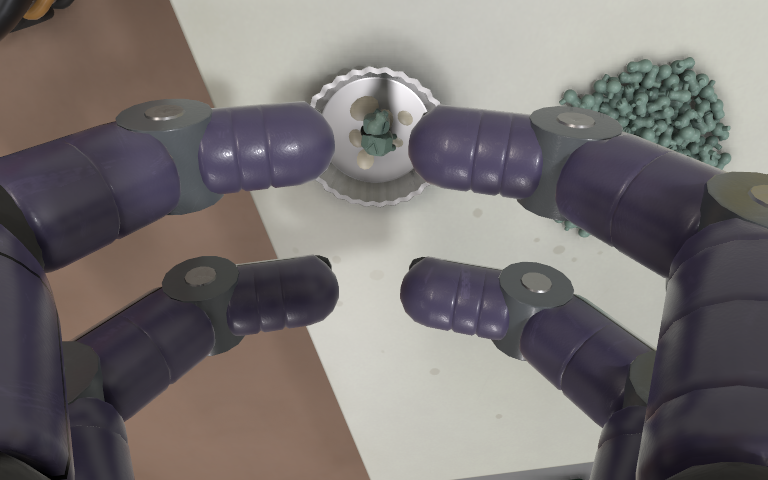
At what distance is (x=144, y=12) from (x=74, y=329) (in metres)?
0.844

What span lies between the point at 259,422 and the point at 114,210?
1583mm

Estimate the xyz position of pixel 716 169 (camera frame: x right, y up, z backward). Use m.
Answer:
(0.059, 0.013, -0.093)

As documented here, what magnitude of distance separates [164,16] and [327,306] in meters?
0.947

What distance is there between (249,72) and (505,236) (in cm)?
15.4

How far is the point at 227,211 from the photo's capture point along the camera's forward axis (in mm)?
1134

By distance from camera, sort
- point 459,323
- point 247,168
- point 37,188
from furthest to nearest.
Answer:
point 459,323 → point 247,168 → point 37,188

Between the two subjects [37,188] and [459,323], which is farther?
[459,323]

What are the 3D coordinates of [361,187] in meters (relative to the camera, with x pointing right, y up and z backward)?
(-0.011, 0.026, -0.260)

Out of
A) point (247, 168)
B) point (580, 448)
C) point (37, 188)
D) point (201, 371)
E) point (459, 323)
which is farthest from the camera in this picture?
point (201, 371)

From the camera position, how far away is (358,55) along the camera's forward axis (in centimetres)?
22.8

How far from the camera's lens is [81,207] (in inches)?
3.53

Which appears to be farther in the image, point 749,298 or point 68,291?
point 68,291

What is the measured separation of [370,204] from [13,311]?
0.200 meters

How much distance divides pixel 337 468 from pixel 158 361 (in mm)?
1718

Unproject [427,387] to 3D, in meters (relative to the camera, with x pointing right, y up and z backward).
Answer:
(0.029, -0.100, -0.352)

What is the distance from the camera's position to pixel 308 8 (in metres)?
0.218

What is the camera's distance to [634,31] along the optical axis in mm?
223

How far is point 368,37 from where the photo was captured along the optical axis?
0.224 metres

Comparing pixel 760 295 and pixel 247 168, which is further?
pixel 247 168

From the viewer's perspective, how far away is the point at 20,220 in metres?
0.083

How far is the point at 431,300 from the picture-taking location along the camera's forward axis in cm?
13.7

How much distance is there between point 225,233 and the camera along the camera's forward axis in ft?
3.827
